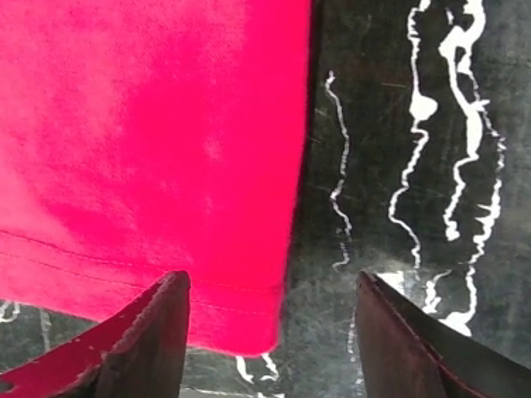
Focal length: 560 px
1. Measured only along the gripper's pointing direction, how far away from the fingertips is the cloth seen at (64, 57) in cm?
5.0 centimetres
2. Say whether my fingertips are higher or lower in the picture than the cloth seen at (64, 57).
lower
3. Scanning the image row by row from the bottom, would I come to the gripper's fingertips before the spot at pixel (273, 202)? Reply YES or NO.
YES
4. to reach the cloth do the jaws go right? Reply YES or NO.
NO
